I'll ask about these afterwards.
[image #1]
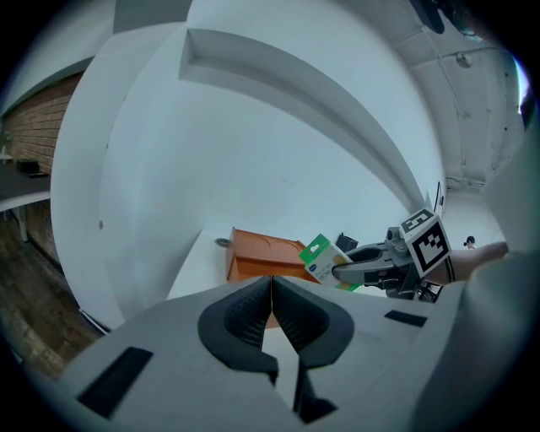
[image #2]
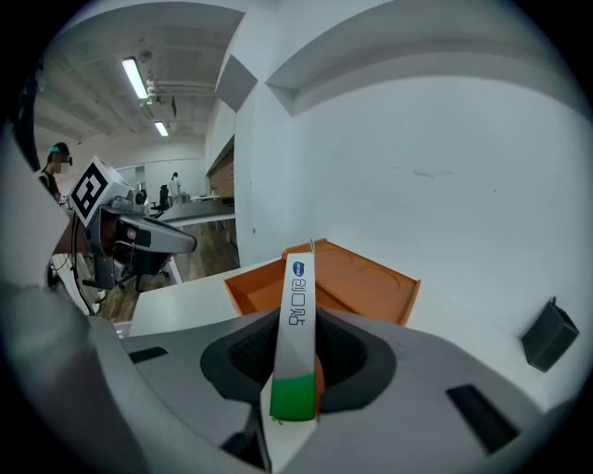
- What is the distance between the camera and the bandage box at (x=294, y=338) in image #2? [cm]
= 8.4
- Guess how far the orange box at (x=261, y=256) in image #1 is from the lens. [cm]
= 39.5
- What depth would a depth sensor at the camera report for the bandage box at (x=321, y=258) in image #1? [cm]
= 21.5
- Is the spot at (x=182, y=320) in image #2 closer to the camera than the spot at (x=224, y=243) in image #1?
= Yes.
